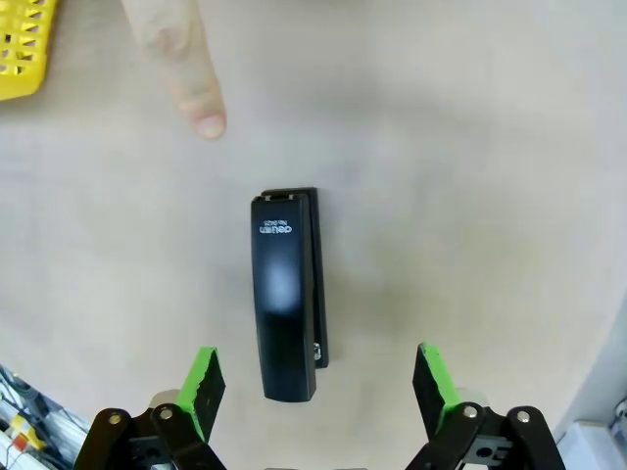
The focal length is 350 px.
1. quick check: the spot at pixel [388, 53] or the spot at pixel [142, 84] closer to cam?
the spot at pixel [388, 53]
2. quick check: the stapler at [282, 299] or the spot at pixel [95, 211] closer to cam?
the stapler at [282, 299]
3. quick check: the spot at pixel [27, 245] or the spot at pixel [293, 356] closer to cam?
the spot at pixel [293, 356]
4. quick check: the spot at pixel [231, 417] or the spot at pixel [548, 263] closer to cam?
the spot at pixel [548, 263]
5. For the log: distance between the spot at pixel [142, 84] and the stapler at [282, 299]?
about 0.168 metres
